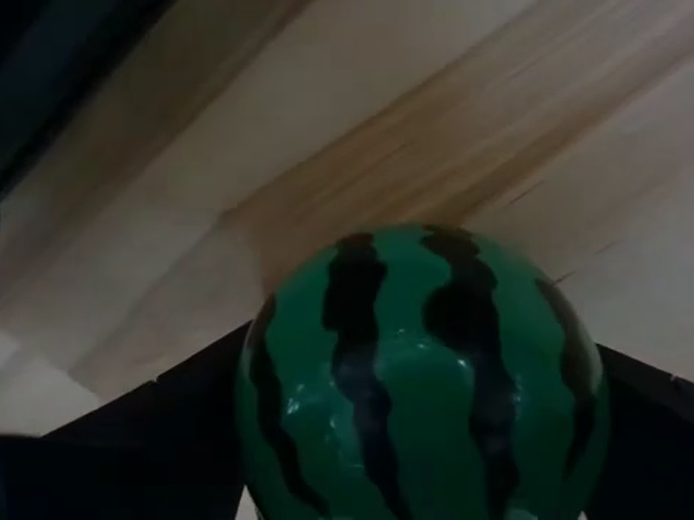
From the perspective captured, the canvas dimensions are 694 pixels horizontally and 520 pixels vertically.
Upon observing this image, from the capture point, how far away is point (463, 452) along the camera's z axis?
0.061 m

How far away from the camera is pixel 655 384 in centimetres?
7.1

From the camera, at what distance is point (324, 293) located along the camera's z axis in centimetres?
7.0

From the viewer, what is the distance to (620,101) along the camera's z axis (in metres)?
0.083

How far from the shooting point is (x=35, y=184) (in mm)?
96

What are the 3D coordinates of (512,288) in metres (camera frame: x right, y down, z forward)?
(0.025, 0.004, 0.069)

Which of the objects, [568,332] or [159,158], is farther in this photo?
[159,158]

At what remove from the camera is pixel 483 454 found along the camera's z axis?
6.1 centimetres

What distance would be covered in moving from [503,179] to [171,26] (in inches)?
2.62

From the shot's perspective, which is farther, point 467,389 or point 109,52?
point 109,52

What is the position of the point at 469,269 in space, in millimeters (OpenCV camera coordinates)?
(18, 1, 70)

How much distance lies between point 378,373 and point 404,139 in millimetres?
46

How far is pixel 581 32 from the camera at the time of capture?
7.8 centimetres

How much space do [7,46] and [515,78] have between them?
85mm

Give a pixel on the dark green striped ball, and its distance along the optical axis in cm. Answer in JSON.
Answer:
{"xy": [425, 390], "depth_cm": 6.2}

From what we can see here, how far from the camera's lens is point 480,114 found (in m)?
0.085

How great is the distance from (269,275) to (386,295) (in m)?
0.043
